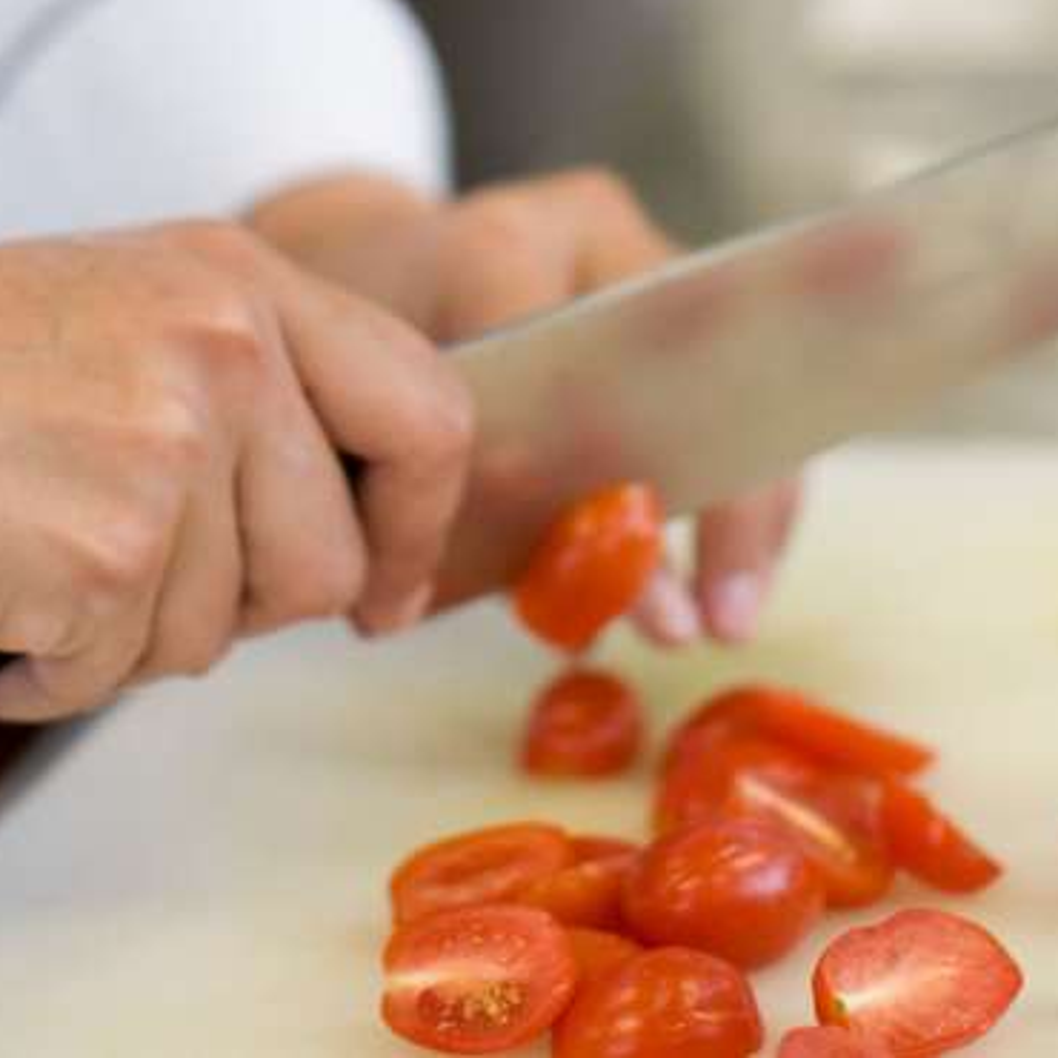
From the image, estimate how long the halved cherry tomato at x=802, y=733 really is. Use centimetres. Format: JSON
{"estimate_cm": 4.0}
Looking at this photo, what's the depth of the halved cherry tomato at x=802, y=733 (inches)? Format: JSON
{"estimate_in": 28.3}
